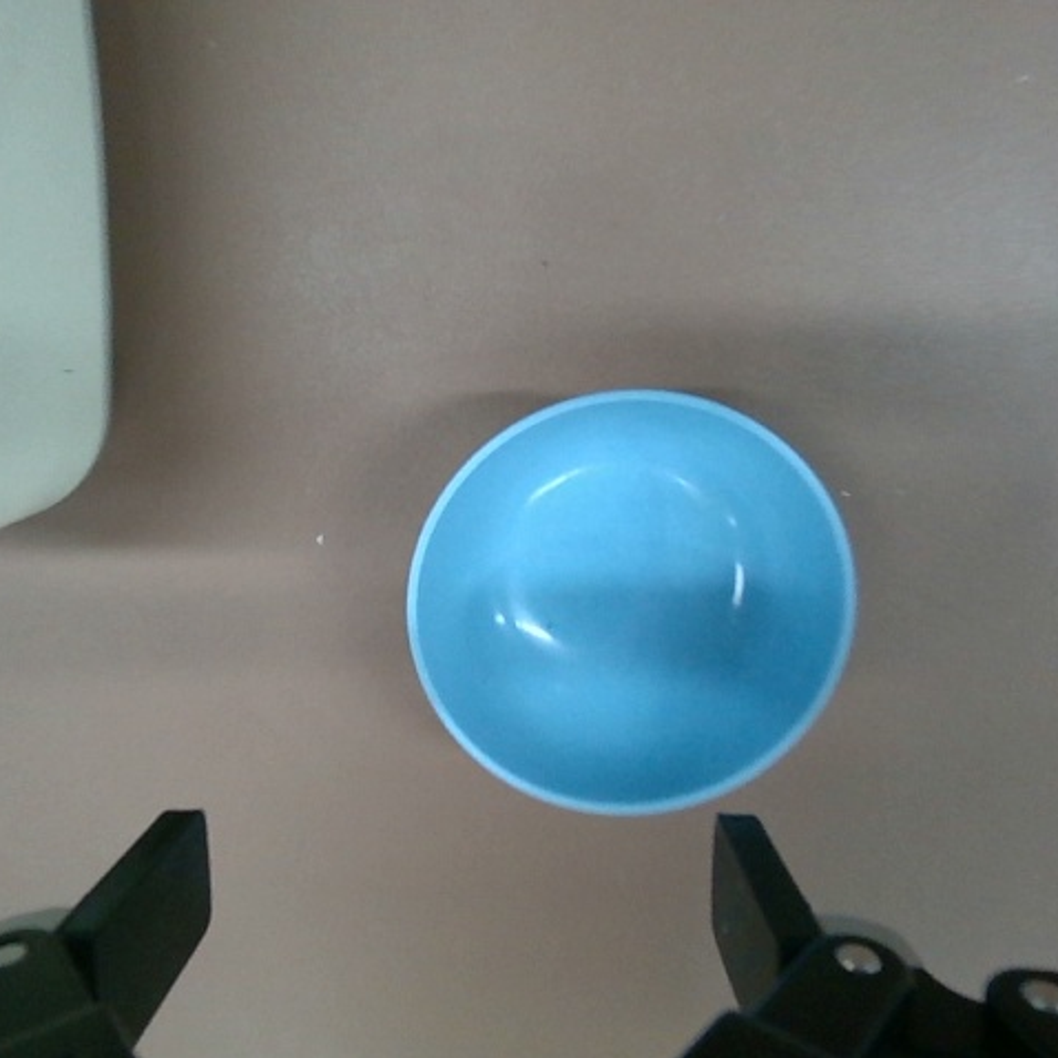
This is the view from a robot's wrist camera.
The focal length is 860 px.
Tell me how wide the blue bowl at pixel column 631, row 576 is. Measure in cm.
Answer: 13.3
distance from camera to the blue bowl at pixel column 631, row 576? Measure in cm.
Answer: 29.0
